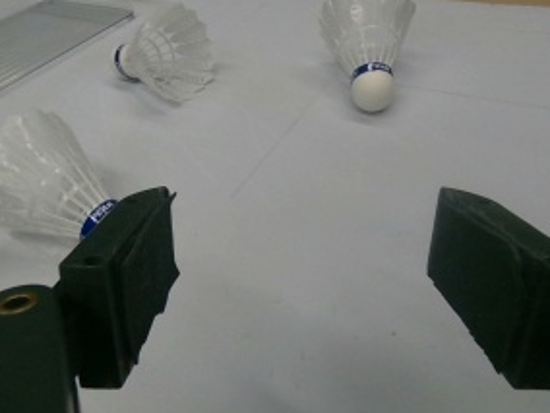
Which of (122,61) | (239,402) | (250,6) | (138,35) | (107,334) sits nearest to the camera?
(107,334)

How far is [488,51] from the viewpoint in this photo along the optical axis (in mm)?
305

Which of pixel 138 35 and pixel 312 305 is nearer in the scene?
pixel 312 305

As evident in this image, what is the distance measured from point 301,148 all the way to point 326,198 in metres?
0.04

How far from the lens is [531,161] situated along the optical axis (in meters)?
0.22

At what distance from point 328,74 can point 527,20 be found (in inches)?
6.88

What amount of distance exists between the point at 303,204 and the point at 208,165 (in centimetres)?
6.4

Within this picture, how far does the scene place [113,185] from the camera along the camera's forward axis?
239mm

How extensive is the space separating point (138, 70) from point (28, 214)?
0.461ft

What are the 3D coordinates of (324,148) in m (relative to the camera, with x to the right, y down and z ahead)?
(0.029, -0.034, 0.244)

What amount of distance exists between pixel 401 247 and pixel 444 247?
0.10 m

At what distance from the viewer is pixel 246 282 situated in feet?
0.60

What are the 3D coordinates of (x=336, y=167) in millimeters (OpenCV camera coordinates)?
(33, -21, 231)

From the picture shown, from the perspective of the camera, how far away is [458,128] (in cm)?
24.5

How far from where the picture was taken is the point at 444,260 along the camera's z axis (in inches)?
3.71

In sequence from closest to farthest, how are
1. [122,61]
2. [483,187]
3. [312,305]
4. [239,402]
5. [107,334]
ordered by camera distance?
[107,334] → [239,402] → [312,305] → [483,187] → [122,61]

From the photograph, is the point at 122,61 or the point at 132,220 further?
the point at 122,61

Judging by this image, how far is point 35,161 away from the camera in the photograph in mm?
187

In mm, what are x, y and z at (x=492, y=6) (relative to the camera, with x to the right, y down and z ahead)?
(186, -170, 359)

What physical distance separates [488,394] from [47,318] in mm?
142

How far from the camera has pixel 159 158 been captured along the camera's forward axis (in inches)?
9.94

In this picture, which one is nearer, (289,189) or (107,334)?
(107,334)

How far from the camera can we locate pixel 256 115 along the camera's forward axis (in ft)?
0.90
